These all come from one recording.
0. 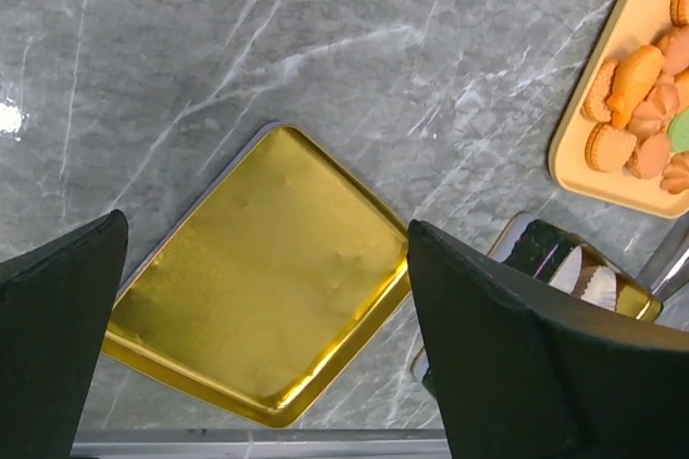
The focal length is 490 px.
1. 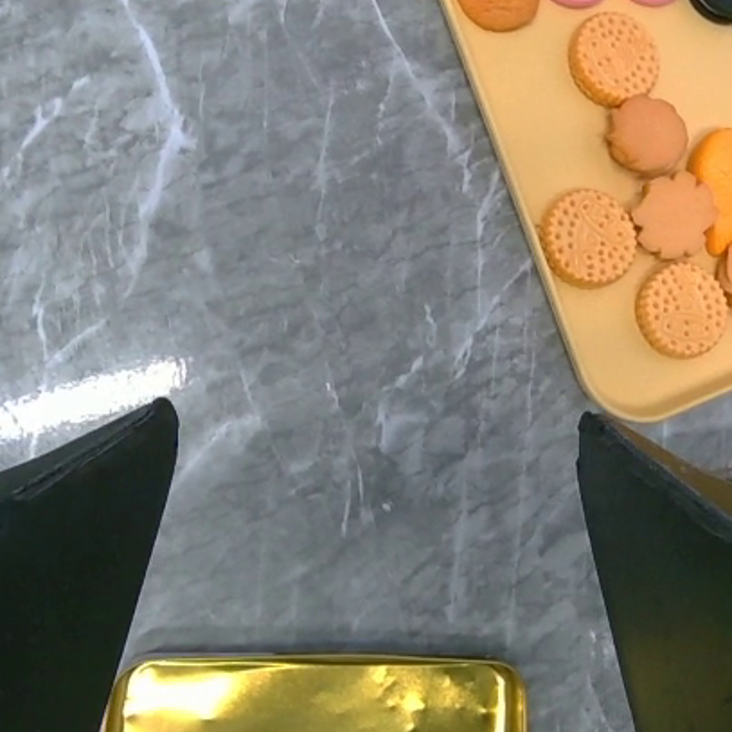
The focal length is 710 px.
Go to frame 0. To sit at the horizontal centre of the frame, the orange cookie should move left.
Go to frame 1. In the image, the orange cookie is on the right.
